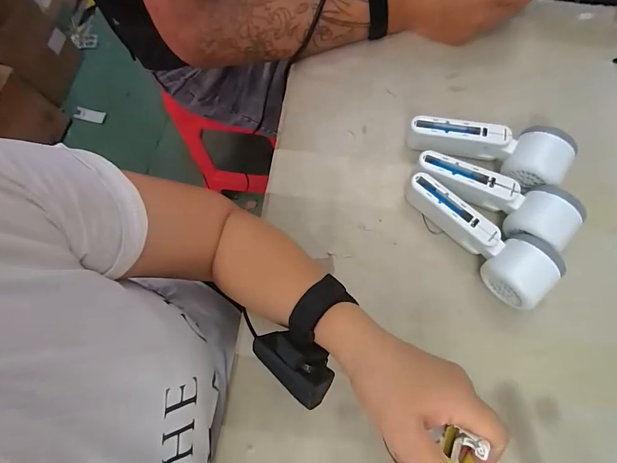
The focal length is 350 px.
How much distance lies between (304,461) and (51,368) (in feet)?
0.831

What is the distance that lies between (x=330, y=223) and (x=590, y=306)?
0.935ft

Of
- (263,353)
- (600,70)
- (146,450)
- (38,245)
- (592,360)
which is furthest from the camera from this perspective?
(600,70)

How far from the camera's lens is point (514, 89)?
41.9 centimetres

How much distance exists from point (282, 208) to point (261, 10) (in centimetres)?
21.3

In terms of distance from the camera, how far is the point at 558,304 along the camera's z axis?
1.164ft

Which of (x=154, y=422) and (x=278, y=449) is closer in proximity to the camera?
(x=154, y=422)

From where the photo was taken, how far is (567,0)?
1.379 feet

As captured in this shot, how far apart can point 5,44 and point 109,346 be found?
1.340m

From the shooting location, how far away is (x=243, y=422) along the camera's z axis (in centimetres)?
35.9

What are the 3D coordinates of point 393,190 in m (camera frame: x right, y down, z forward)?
(0.099, -0.047, 0.401)

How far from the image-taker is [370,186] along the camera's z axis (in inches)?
15.92

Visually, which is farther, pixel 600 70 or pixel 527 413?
pixel 600 70

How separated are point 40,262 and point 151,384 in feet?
0.334

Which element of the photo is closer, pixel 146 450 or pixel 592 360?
pixel 146 450

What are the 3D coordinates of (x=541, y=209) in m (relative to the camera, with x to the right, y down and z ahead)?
(0.231, -0.022, 0.337)

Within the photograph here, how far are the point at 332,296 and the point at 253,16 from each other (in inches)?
12.11

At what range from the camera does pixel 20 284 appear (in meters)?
0.190

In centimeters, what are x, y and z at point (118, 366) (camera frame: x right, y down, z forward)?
(-11.4, 8.1, 22.2)

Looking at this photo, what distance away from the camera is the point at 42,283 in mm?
199

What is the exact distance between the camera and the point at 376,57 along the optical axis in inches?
17.14

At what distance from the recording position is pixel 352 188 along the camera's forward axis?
0.406 meters

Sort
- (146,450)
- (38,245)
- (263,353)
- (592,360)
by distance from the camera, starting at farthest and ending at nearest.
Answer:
(592,360), (263,353), (146,450), (38,245)
